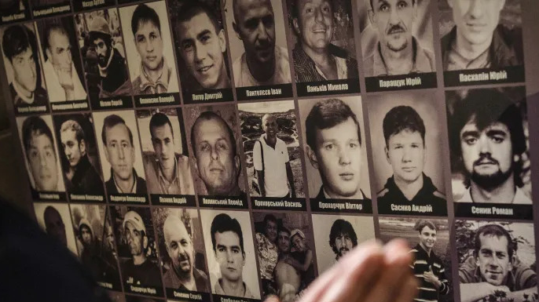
<question>How wide does the black and white portrait photograph @ (x=489, y=151) measure?</question>
<answer>Roughly 7.4 cm</answer>
<question>In the real world, how long is the black and white portrait photograph @ (x=489, y=151)?</question>
<answer>Roughly 12.0 cm</answer>
